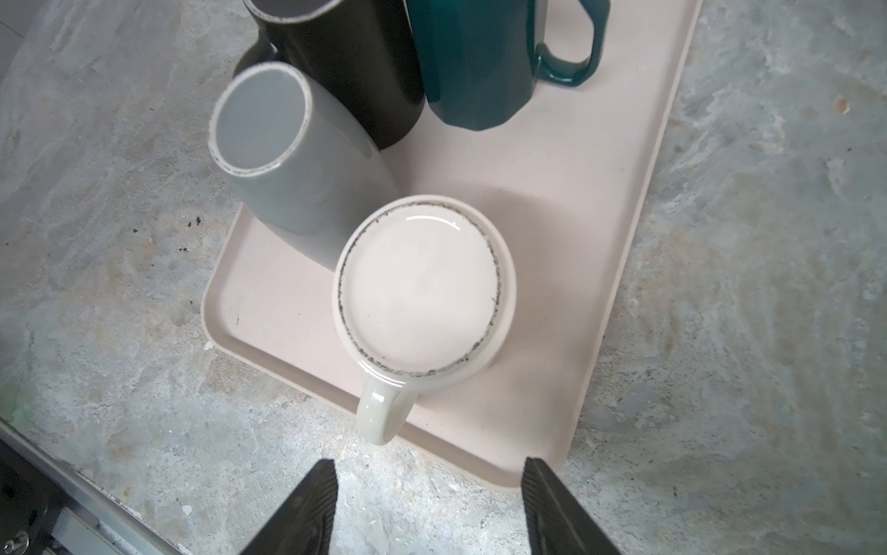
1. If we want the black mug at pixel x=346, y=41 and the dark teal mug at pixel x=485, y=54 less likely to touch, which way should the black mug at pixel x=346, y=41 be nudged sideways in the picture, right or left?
left
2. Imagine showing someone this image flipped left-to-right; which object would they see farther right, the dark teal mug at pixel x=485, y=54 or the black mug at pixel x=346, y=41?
the black mug
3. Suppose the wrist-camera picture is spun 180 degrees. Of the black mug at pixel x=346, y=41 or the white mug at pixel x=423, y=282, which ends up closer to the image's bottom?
the black mug
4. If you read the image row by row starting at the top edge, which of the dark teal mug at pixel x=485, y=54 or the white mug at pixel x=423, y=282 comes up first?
the dark teal mug
